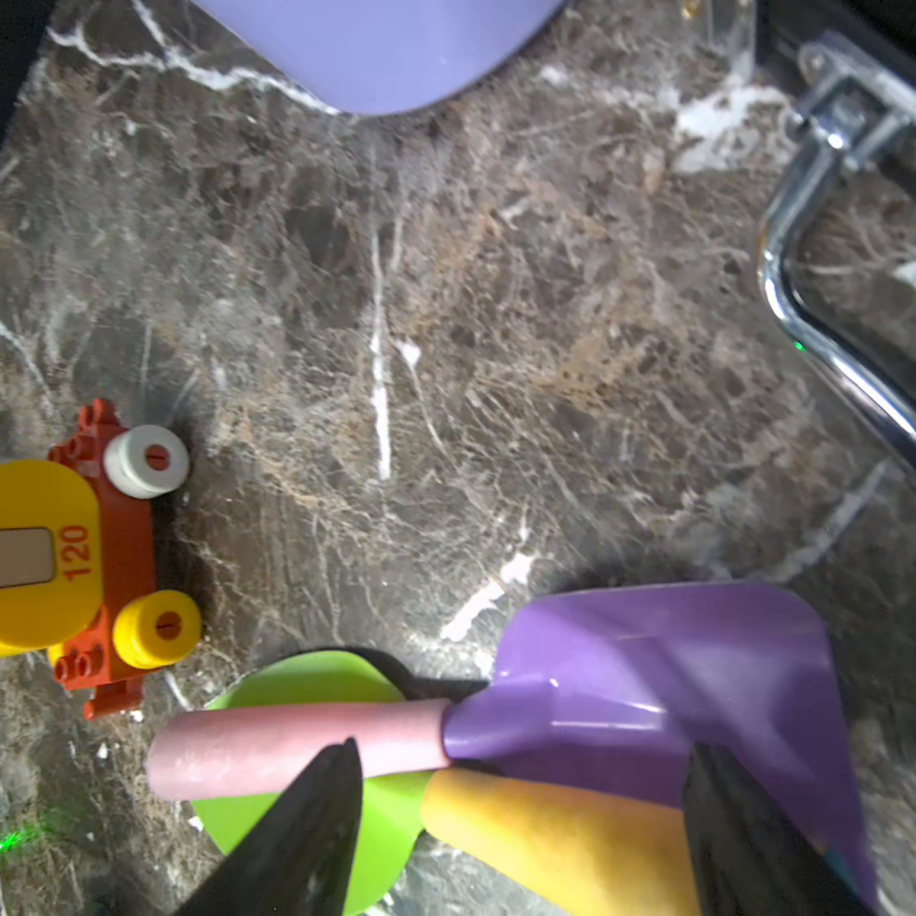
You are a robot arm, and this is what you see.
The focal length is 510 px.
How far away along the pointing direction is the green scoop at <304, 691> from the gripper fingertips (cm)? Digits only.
6.5

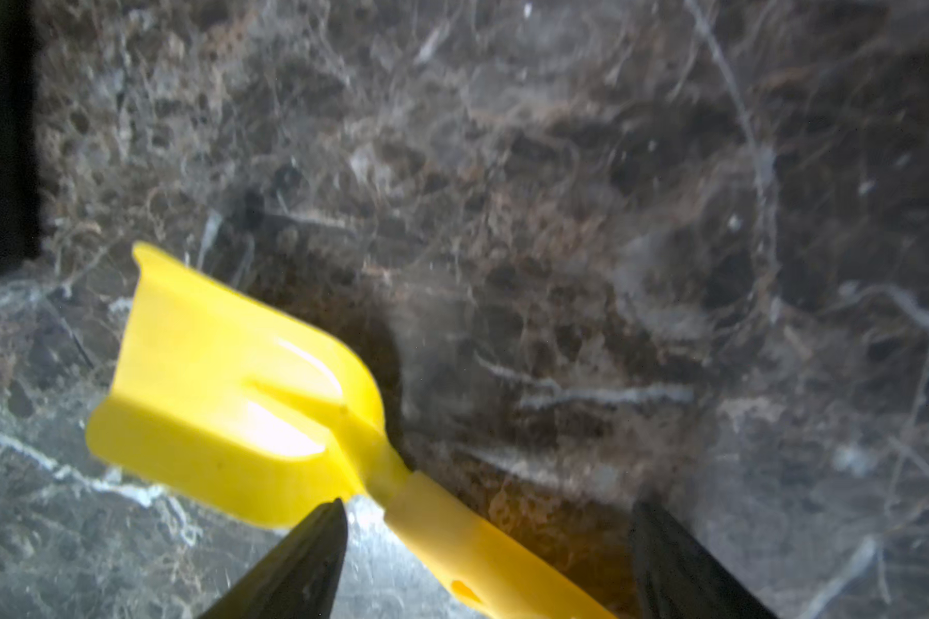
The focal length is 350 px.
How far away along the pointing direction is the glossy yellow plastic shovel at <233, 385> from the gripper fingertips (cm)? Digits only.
3.0

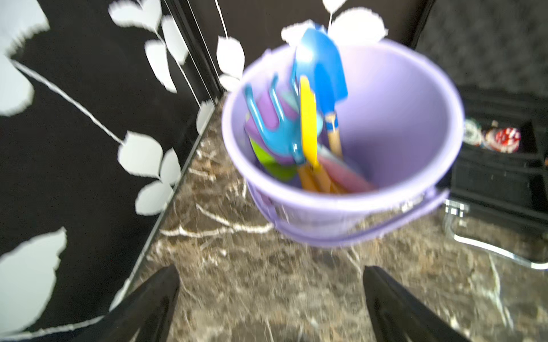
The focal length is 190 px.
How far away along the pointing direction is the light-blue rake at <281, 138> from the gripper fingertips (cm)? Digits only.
16.2

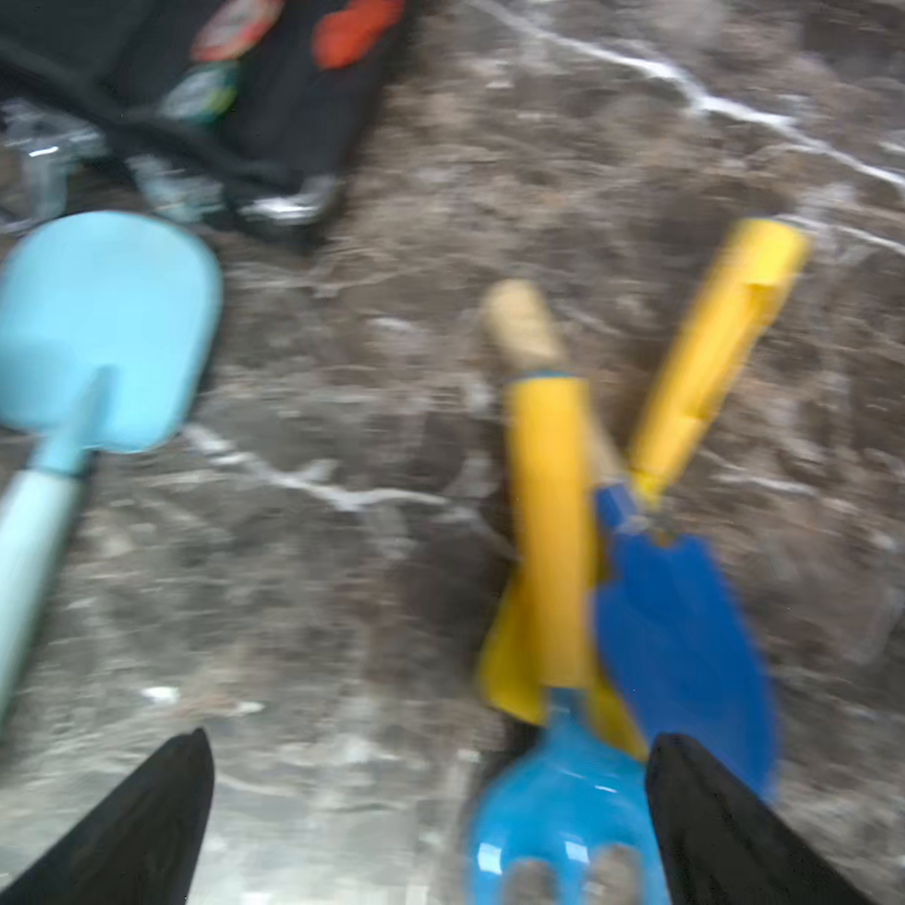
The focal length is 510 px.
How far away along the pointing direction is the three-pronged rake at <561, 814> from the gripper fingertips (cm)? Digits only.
4.5

